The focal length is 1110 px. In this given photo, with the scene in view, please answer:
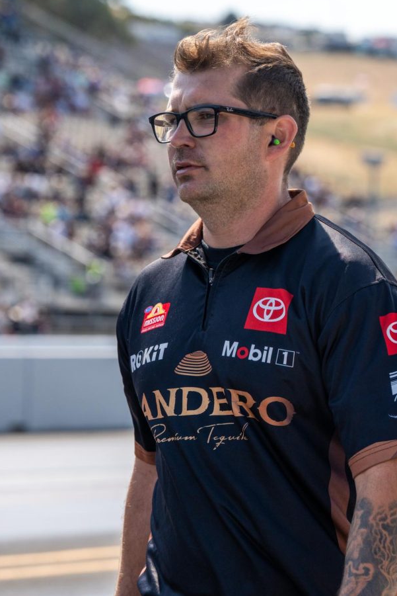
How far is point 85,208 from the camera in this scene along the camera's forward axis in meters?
26.0

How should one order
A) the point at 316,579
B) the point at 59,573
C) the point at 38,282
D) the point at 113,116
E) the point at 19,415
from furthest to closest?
the point at 113,116 → the point at 38,282 → the point at 19,415 → the point at 59,573 → the point at 316,579

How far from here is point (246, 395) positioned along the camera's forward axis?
2.43 m

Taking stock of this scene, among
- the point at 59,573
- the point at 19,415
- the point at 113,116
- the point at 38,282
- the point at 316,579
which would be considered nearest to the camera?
the point at 316,579

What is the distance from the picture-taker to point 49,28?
185 ft

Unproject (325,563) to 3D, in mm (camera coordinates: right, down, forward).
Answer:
(279, 584, 2415)

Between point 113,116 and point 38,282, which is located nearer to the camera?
point 38,282

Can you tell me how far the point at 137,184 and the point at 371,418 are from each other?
1098 inches

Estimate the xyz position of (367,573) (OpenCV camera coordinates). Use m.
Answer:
(0.34, 0.55, 2.19)

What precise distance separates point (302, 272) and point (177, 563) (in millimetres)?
733

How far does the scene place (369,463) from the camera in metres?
2.28

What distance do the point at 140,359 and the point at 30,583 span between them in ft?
15.5

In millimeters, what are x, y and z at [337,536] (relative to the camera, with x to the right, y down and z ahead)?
(308, 528, 2432)

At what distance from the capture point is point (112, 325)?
22484mm

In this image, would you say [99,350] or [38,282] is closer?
[99,350]

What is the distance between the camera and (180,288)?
2.75 m

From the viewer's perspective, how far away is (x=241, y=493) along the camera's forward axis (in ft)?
7.97

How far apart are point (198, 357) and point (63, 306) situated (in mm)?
19623

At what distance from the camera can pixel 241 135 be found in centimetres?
265

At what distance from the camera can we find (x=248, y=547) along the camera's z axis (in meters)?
2.43

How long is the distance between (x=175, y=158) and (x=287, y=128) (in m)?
0.28

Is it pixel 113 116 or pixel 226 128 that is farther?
pixel 113 116

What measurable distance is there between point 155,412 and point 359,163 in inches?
2772
